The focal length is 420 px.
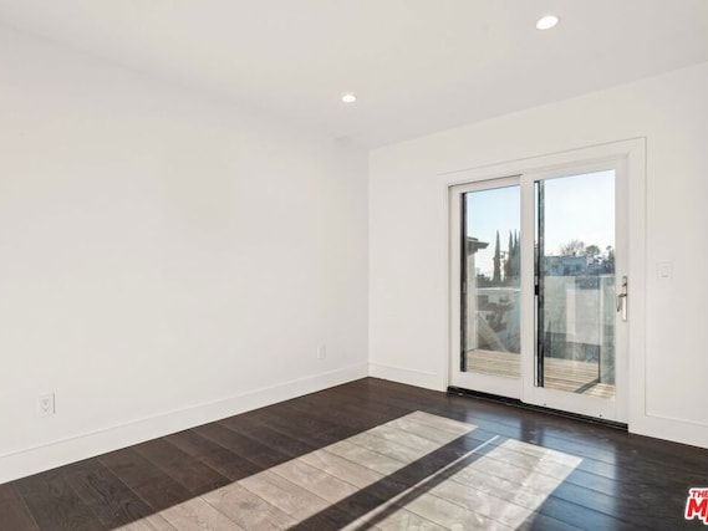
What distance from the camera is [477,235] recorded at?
415 cm

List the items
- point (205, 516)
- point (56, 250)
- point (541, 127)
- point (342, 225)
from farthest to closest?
point (342, 225) > point (541, 127) > point (56, 250) > point (205, 516)

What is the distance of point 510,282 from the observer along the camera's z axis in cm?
392

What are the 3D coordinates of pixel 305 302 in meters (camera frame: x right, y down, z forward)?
(-0.47, 0.36, 4.09)

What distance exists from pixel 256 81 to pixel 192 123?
0.61 m

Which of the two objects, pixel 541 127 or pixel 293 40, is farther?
pixel 541 127

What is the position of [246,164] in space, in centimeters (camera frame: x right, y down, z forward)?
(-92, -86, 360)

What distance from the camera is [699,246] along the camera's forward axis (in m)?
2.86

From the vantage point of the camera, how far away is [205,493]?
224 cm

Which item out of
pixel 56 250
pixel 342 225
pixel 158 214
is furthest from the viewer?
pixel 342 225

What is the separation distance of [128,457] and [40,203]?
1660 mm

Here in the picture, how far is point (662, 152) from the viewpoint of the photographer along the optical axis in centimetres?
300

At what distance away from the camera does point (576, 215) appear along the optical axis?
348 cm

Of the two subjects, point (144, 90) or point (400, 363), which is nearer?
point (144, 90)

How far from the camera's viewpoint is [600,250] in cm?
337

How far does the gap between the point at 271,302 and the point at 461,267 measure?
1.89 metres

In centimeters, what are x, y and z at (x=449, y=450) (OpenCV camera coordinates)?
(63, 121, 276)

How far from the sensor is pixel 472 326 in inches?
165

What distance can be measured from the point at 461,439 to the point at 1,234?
3122mm

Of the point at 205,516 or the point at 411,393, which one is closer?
the point at 205,516

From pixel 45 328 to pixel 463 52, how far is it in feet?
10.2

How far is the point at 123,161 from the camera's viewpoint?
283 cm

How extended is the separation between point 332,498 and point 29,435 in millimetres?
1804
